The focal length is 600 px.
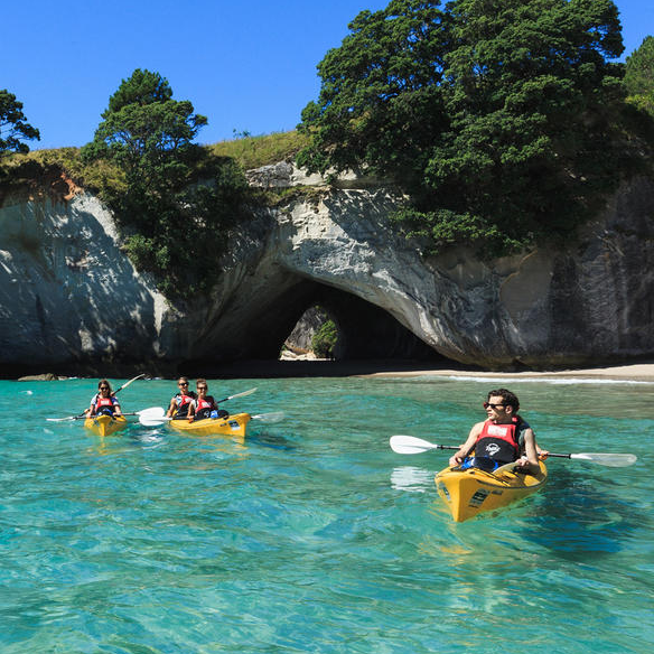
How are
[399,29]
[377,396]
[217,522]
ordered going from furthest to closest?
[399,29], [377,396], [217,522]

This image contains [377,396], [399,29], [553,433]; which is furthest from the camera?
[399,29]

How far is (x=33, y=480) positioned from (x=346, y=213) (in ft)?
61.0

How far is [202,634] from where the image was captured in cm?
415

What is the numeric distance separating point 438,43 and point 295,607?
2201 cm

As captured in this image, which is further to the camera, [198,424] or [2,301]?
[2,301]

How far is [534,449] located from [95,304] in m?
23.6

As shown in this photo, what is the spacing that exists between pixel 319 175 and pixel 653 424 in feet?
57.7

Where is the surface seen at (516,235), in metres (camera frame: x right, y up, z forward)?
(6.66, 3.20, 21.09)

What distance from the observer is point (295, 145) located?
2624 cm

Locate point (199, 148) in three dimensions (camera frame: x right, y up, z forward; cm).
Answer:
(-562, 790, 2655)

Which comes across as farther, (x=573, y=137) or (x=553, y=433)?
(x=573, y=137)

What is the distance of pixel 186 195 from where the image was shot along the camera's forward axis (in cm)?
2513

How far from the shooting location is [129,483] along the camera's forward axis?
8043 millimetres

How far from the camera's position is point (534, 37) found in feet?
64.7

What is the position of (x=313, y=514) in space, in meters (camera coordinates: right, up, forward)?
(-0.15, -2.07, 6.65)

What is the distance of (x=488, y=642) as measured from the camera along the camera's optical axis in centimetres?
400

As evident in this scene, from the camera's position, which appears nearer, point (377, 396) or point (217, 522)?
point (217, 522)

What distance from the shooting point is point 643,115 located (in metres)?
23.4

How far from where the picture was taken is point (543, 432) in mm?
11160

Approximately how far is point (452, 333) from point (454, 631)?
20641 mm

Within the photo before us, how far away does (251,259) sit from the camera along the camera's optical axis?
26327mm

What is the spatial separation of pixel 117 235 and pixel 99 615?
2348cm
